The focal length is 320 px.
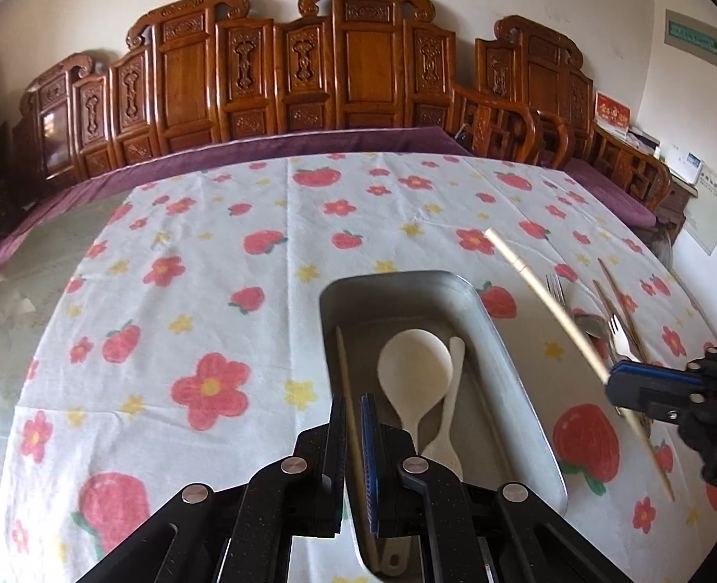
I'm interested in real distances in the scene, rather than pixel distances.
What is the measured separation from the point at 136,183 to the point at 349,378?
101.7 centimetres

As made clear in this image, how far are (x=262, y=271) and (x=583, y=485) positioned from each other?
1.196 feet

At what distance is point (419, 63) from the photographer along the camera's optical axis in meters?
1.014

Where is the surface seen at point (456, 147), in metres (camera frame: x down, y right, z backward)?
(-0.498, 0.334, -0.987)

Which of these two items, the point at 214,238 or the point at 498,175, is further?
the point at 498,175

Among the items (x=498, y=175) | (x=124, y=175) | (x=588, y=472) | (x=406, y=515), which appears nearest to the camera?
(x=406, y=515)

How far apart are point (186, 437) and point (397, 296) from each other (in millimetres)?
201

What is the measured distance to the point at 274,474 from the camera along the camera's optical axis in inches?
2.79

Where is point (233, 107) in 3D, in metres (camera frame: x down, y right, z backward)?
(-0.706, -0.460, -1.000)

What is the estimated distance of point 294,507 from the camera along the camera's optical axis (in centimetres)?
6.5

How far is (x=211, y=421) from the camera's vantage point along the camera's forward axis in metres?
0.208

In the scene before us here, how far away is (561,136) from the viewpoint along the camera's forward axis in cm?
70.2

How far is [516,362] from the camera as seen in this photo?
0.257 meters

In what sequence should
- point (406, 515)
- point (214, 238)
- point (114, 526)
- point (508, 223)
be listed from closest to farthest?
point (406, 515) → point (114, 526) → point (214, 238) → point (508, 223)

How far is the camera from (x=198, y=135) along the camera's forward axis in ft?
3.367

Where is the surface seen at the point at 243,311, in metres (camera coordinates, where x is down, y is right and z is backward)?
(0.017, -0.108, -0.289)

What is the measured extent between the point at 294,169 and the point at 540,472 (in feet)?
1.797

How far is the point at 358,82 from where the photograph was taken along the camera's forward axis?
1.031 meters

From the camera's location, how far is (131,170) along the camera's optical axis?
926 mm

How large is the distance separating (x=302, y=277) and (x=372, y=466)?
261 mm

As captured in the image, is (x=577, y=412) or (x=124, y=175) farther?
(x=124, y=175)

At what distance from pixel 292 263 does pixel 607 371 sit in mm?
301
